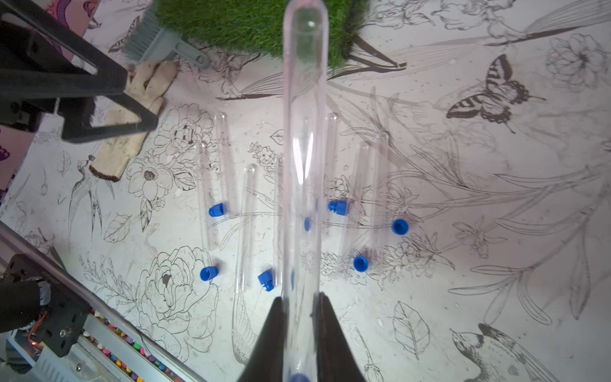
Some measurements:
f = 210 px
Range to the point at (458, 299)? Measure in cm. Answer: I'd say 21.4 centimetres.
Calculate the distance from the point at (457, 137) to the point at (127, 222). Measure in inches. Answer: Best guess: 18.5 inches.
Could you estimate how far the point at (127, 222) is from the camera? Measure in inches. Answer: Its depth is about 13.3 inches.
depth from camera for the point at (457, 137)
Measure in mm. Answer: Its depth is about 240 millimetres.
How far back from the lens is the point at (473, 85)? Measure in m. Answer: It's about 0.246 metres away.
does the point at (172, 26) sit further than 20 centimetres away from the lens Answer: yes
